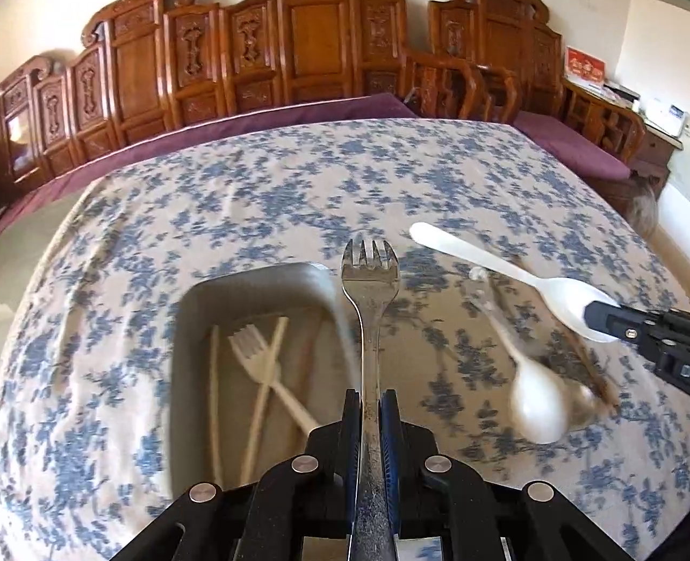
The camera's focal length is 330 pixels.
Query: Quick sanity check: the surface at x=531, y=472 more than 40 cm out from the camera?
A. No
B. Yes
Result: A
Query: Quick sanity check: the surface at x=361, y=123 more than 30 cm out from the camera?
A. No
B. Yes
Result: B
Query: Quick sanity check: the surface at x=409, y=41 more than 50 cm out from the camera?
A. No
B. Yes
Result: B
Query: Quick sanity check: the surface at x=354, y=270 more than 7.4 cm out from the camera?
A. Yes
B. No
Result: A
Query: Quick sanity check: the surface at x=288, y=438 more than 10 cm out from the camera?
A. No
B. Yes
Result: B
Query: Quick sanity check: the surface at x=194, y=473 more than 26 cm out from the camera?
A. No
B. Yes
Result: A
